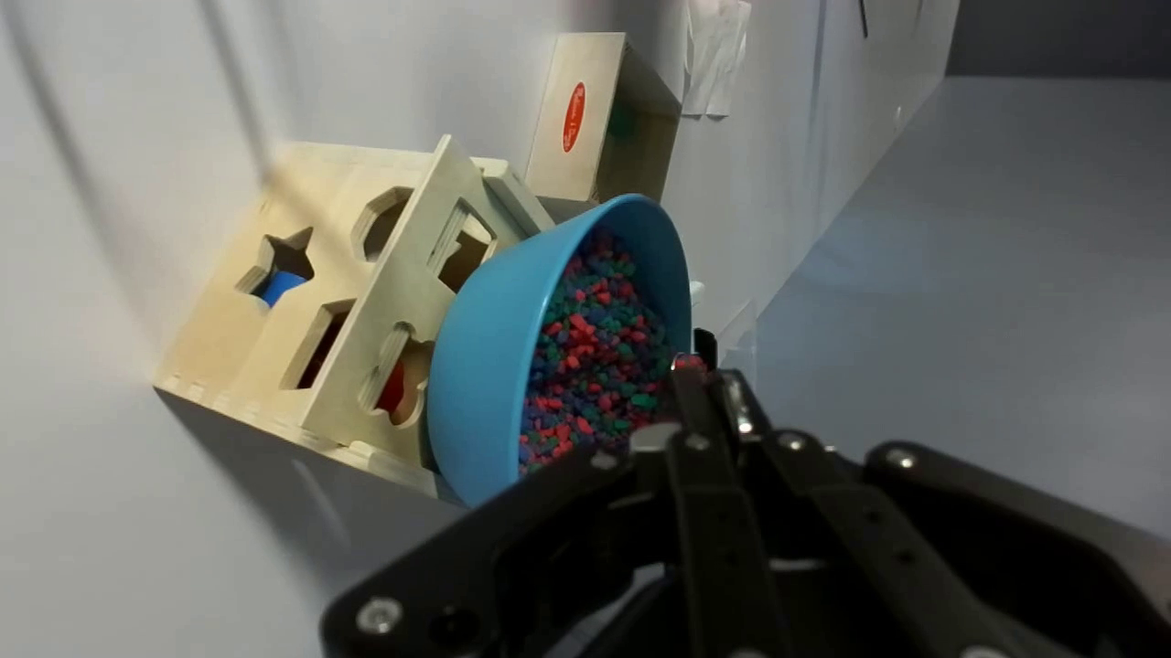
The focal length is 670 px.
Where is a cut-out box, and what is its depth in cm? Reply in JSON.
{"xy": [355, 316], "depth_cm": 24.3}
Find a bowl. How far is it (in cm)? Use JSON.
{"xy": [486, 341], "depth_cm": 23.7}
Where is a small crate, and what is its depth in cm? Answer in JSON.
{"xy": [587, 88], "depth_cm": 51.3}
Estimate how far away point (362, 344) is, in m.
0.25
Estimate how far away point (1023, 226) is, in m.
1.61
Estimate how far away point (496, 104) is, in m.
0.48
